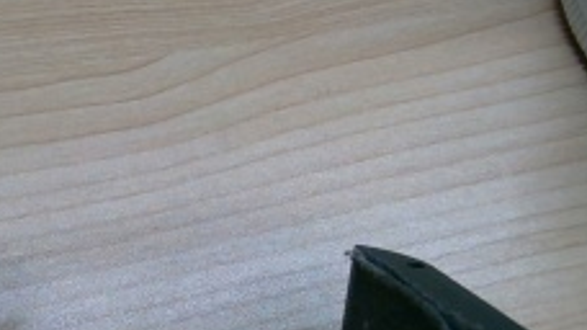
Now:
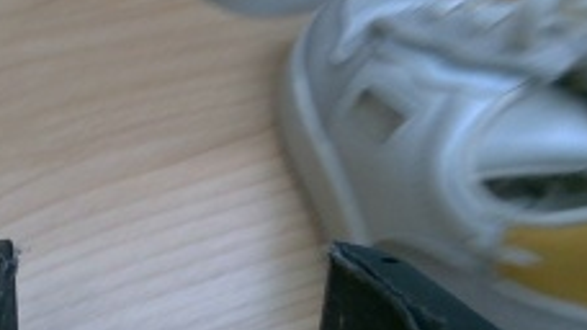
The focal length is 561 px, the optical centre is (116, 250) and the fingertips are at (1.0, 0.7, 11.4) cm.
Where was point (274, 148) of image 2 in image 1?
[556, 34]
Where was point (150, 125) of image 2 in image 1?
[393, 1]
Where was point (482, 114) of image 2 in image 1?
out of view
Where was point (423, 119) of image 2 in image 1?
out of view
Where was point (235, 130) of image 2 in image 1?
[504, 11]
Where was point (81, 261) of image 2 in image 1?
[312, 148]
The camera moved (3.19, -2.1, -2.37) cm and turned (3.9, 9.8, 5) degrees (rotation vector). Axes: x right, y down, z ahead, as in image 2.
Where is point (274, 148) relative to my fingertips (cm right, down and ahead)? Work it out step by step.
Same point in image 1: (556, 34)
Lens distortion: small
Without the rotation = (556, 34) rotated by (-3.9, -9.8, -5) degrees = (395, 68)
Parallax in x = 395 − 274 = 121 px
Pixels from centre = 395 − 116 = 279 px
Depth = (focal length × move right − pixels from centre × move ahead) / parallax = (561 × 3.19 − 279 × (-2.37)) / 121 = (1789.59 − (-661.23)) / 121 = 2450.82 / 121 = 20.3 cm
Right of the camera = (x − centre x) × depth / focal length = (274 − 116) × 20.3 / 561 = 5.7 cm
Down from the camera = (y − centre y) × depth / focal length = (148 − 250) × 20.3 / 561 = -3.7 cm
From the fingertips = (right, down, depth) − fingertips = (5.7, -3.7, 20.3) − (1.0, 0.7, 11.4) = (4.7, -4.4, 8.9) cm
Between the fingers? no
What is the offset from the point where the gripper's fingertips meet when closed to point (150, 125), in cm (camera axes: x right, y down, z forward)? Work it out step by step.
Same point in image 1: (393, 1)
Lens distortion: small
Without the rotation = (393, 1) rotated by (-3.9, -9.8, -5) degrees = (258, 42)
Parallax in x = 258 − 150 = 108 px
Pixels from centre = 258 − 116 = 142 px
Depth = (focal length × move right − pixels from centre × move ahead) / parallax = (561 × 3.19 − 142 × (-2.37)) / 108 = (1789.59 − (-336.54)) / 108 = 2126.13 / 108 = 19.7 cm
Right of the camera = (x − centre x) × depth / focal length = (150 − 116) × 19.7 / 561 = 1.2 cm
Down from the camera = (y − centre y) × depth / focal length = (125 − 250) × 19.7 / 561 = -4.4 cm
From the fingertips = (right, down, depth) − fingertips = (1.2, -4.4, 19.7) − (1.0, 0.7, 11.4) = (0.2, -5.1, 8.3) cm
Between the fingers? no
